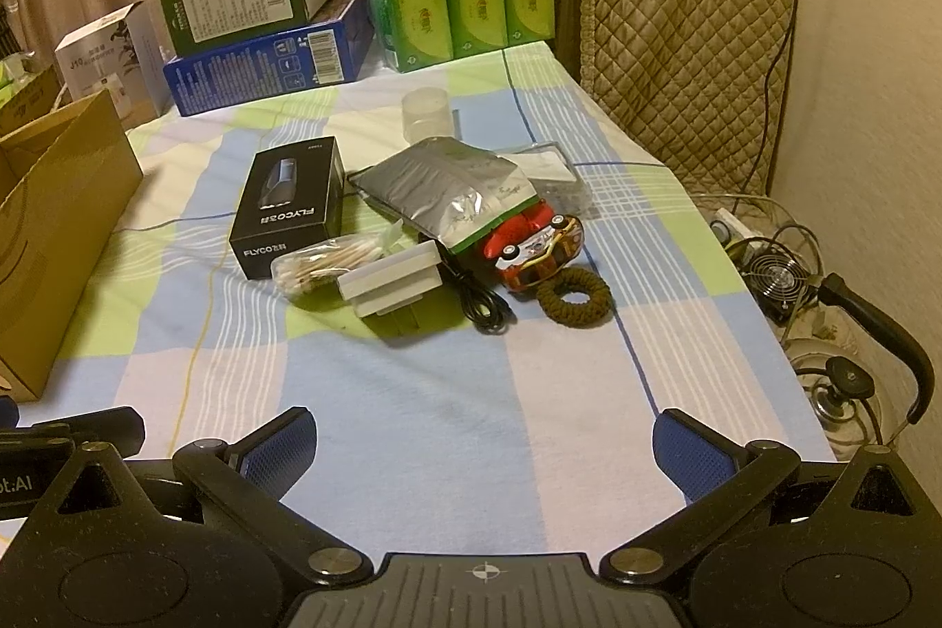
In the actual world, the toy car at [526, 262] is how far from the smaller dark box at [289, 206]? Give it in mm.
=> 191 millimetres
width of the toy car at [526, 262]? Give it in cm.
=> 2.8 centimetres
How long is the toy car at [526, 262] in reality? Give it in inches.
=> 2.5 inches
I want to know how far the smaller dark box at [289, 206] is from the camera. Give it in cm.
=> 37.5 centimetres
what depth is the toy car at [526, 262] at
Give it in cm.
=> 32.7 centimetres
